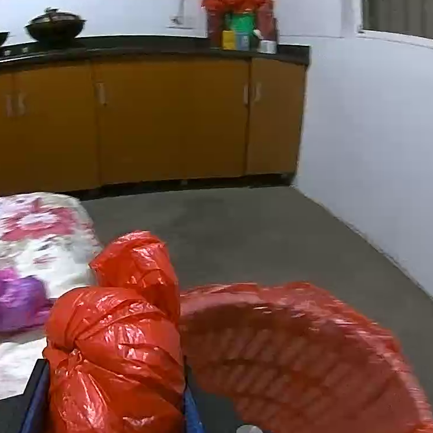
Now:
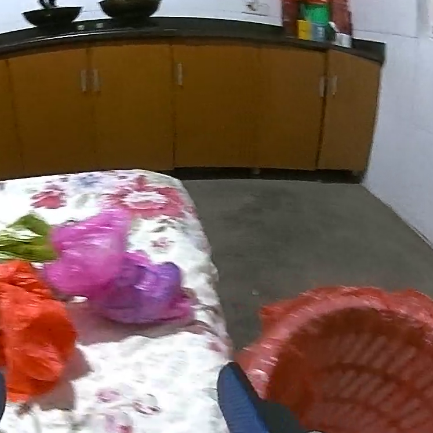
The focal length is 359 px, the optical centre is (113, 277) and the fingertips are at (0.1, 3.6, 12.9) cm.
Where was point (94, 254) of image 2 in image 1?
out of view
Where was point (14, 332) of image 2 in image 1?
out of view
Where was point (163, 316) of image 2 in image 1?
[25, 324]
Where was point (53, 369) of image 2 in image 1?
out of view
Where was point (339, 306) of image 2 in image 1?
[209, 304]
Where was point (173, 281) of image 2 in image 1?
[33, 292]
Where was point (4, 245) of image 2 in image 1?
out of view
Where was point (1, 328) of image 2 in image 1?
out of view
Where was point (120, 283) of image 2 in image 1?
out of view
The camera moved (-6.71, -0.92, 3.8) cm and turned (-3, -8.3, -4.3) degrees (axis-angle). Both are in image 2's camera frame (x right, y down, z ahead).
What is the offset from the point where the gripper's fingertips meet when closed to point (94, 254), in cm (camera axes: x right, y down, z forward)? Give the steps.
Same point in image 1: out of view, so can't triangulate
Depth by eye ≈ 23.7 cm
Right of the camera = (x − centre x) × depth / focal length = (94 − 113) × 23.7 / 359 = -1.3 cm
Down from the camera = (y − centre y) × depth / focal length = (254 − 277) × 23.7 / 359 = -1.5 cm
From the fingertips = (right, down, depth) − fingertips = (-1.3, -1.5, 23.7) − (0.1, 3.6, 12.9) = (-1.4, -5.1, 10.8) cm
Between the fingers? no
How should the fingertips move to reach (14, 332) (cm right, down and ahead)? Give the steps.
Same point in image 1: out of view, so can't triangulate
Depth by eye ≈ 20.1 cm
Right of the camera ≈ -5.7 cm
Down from the camera ≈ 3.2 cm
From the fingertips = (right, down, depth) − fingertips = (-5.7, 3.2, 20.1) − (0.1, 3.6, 12.9) = (-5.8, -0.4, 7.2) cm
Between the fingers? no
